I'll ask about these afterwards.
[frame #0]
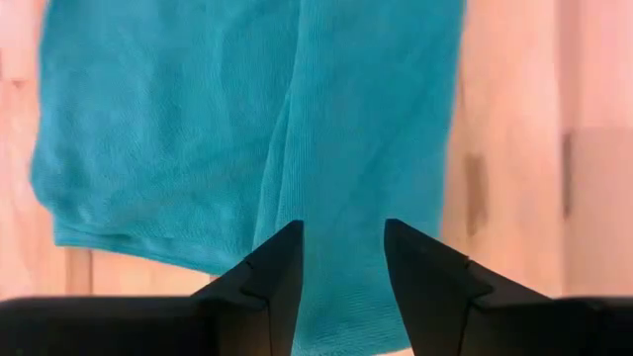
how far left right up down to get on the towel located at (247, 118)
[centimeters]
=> 4.6 left, 3.0 up
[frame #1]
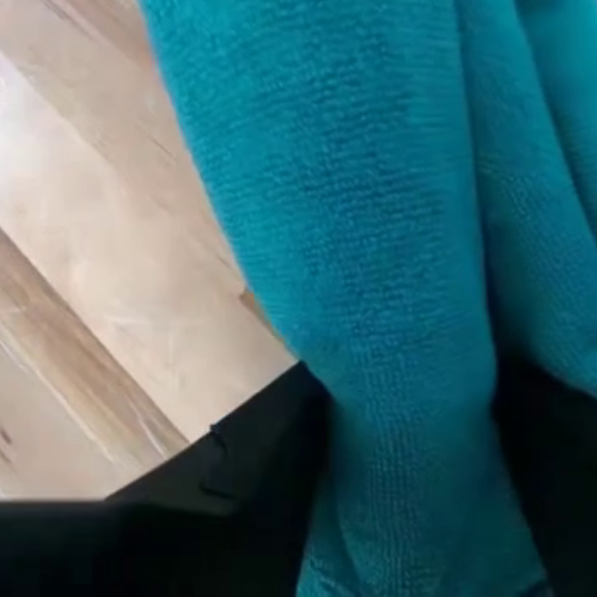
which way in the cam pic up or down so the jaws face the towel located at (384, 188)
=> up
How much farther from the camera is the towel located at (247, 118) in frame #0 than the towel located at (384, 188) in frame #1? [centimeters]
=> 8.2
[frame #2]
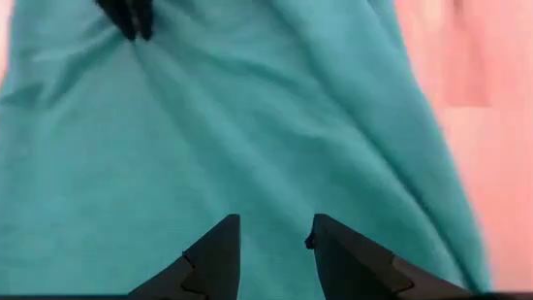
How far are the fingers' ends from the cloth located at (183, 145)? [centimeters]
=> 12.9
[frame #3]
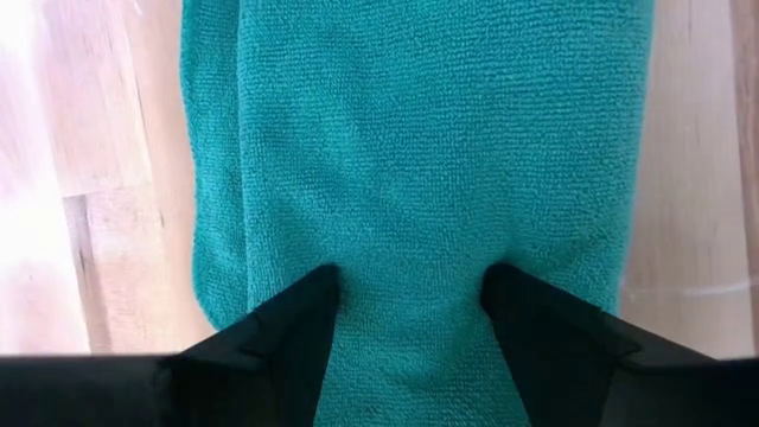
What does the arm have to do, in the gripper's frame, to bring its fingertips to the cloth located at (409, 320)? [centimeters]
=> 0.3 left, 0.9 down, 0.5 back
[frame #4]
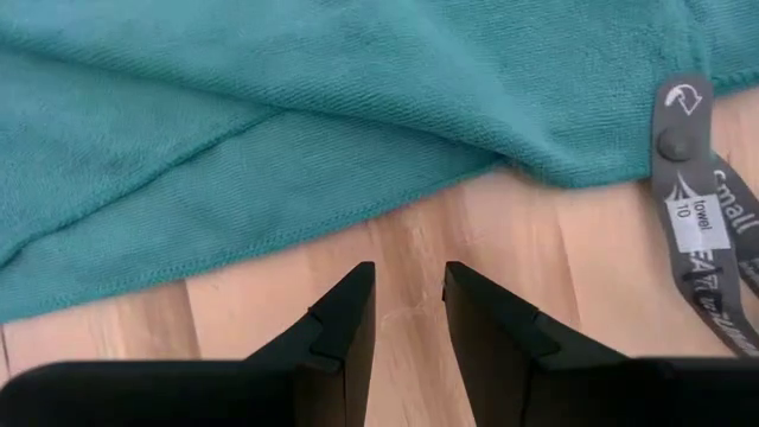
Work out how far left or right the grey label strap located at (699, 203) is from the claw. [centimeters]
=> 9.0 right
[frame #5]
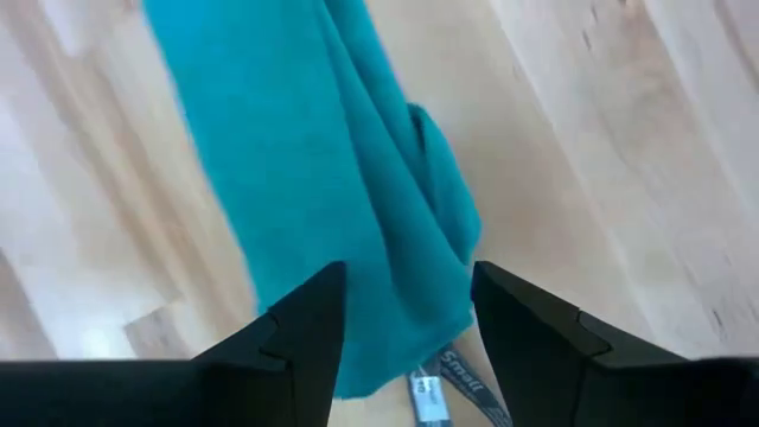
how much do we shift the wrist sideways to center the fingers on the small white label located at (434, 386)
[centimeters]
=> 1.3 right
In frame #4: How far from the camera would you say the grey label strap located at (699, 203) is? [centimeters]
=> 11.9
